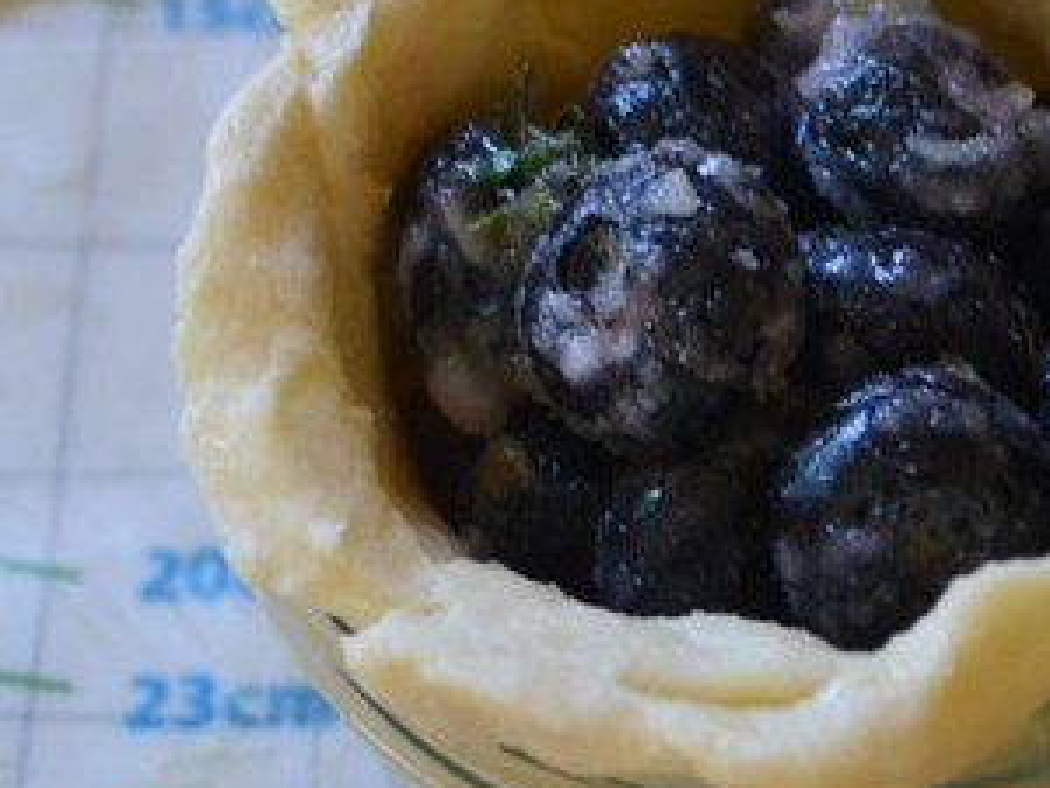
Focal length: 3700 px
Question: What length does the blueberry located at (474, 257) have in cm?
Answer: 2.0 cm.

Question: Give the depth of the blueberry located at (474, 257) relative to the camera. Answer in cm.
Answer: 23.5 cm.

